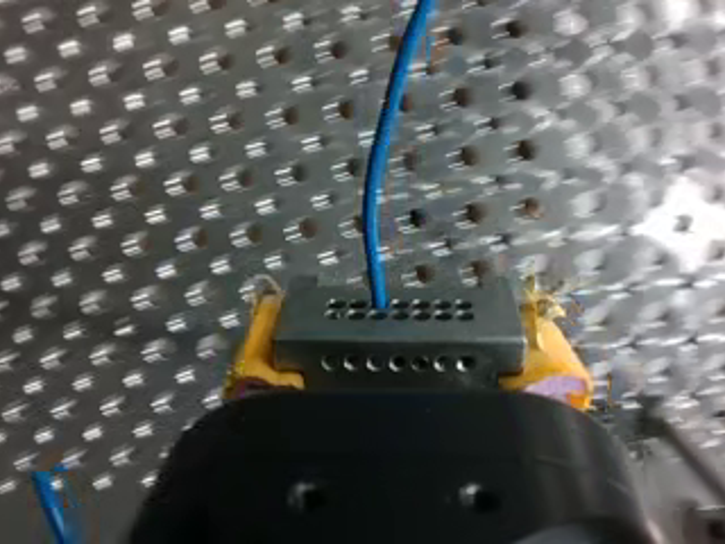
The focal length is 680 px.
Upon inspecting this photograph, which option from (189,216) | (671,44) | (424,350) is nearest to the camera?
(424,350)

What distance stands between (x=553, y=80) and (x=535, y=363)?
0.138 meters

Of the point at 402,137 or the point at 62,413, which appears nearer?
the point at 402,137

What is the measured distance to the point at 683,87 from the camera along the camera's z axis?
0.221m

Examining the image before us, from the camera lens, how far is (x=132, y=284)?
0.834ft

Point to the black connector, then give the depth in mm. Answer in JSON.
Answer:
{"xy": [393, 329], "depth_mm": 117}

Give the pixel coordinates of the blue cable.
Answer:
[370,196]

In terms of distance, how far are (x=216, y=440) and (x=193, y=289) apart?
0.584 ft

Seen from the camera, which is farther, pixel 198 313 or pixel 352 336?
pixel 198 313

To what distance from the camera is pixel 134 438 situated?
10.36 inches

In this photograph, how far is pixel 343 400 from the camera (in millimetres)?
84

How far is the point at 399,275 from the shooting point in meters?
0.242

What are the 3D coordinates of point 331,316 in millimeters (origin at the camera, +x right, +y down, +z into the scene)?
(-6, 8, 123)

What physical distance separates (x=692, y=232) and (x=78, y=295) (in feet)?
0.724

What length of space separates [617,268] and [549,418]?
0.544 ft

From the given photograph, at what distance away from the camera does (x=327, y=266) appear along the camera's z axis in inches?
9.61

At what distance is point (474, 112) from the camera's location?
0.230 m

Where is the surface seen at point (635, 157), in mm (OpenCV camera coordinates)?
(92, -39, 226)

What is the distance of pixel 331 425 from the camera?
81mm
